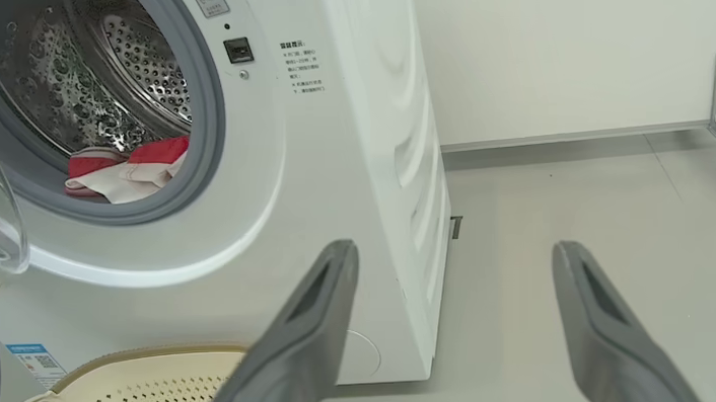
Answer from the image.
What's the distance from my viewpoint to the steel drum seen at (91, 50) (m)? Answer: 0.730 metres
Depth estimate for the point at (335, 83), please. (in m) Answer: 0.457 metres
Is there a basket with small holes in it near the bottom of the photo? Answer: Yes, a cream-coloured basket with small holes is at the bottom.
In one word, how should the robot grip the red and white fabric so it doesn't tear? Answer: Gently
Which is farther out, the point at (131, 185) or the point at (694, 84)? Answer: the point at (694, 84)
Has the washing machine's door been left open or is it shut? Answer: Left open
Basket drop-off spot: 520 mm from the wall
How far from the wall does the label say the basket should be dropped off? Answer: The label says it should go 520 mm from the wall.
